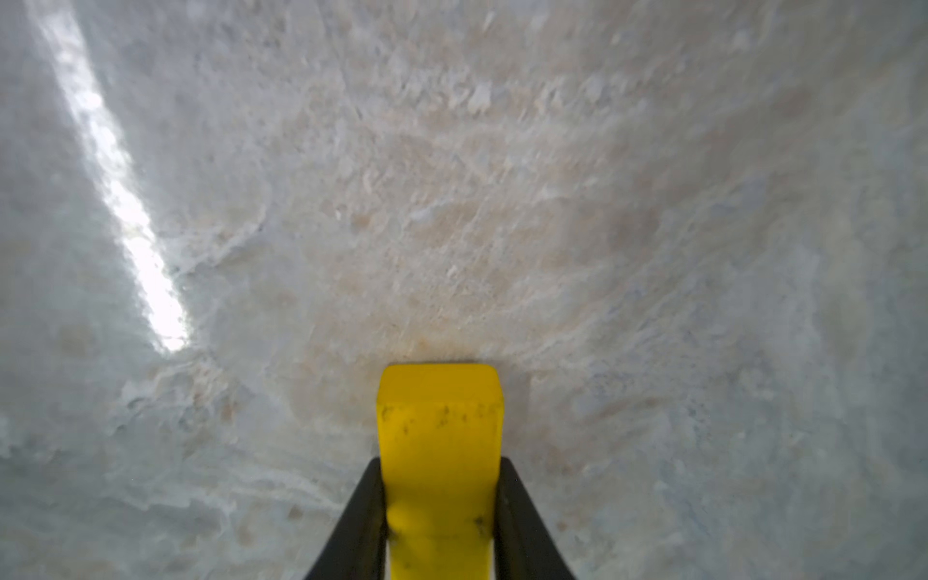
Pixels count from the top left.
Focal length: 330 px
(1) What left/right and up/down correction puts the yellow building block at pixel [439, 401] dead ahead of the jaws?
A) left by 0.1 in; down by 1.3 in
B) left by 0.1 in; up by 1.3 in
Solution: B)
(2) Estimate how far from the lens the yellow building block at pixel [439, 401] is.
A) 3.0 in
B) 4.7 in
C) 7.5 in
Solution: A)
